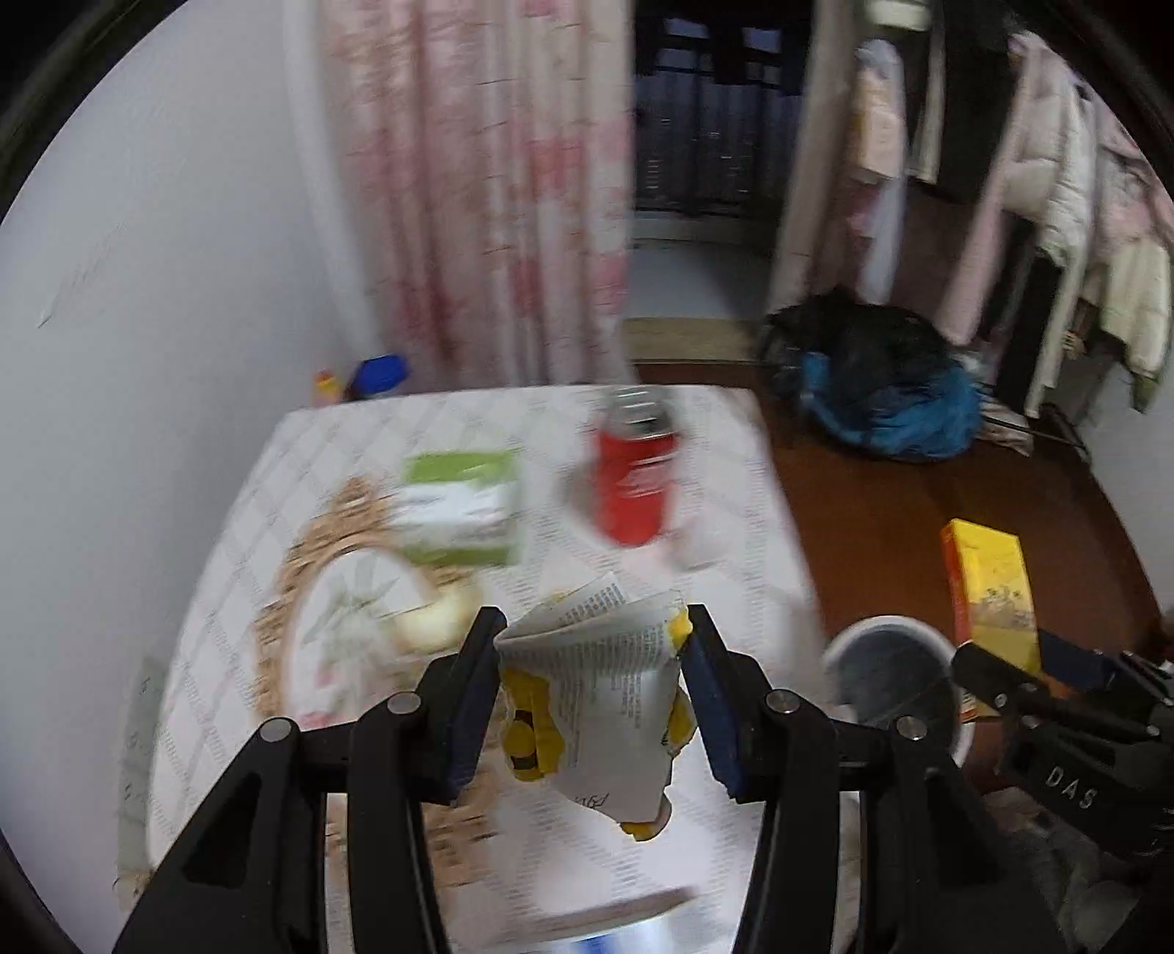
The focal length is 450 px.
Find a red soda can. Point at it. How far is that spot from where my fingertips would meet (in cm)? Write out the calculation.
Where the fingertips would meet: at (587, 617), depth: about 13.1 cm
Red soda can: at (637, 428), depth: about 28.5 cm
Ahead = object depth - fingertip depth = 28.5 - 13.1 = 15.4 cm
Right of the fingertips: about 3.2 cm
Down from the fingertips: about -8.0 cm
Distance = sqrt(ahead^2 + right^2 + down^2) = sqrt(15.4^2 + 3.2^2 + (-8.0)^2) = 17.6 cm
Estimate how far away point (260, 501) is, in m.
0.397
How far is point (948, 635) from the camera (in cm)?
69.5
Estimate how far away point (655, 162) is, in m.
1.929
